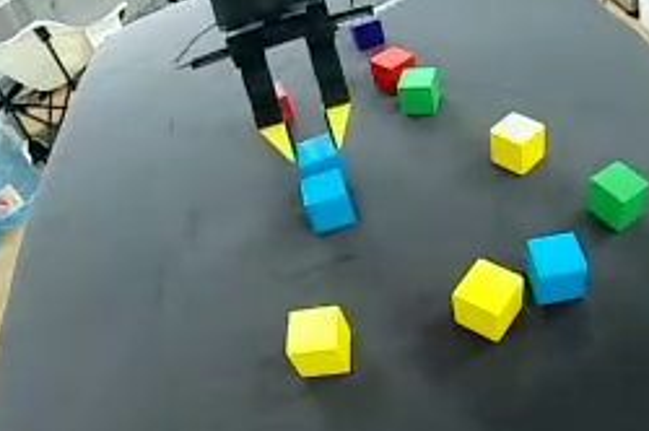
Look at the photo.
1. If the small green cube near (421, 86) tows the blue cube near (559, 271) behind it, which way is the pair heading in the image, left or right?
left
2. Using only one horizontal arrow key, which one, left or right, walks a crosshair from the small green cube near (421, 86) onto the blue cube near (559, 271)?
right
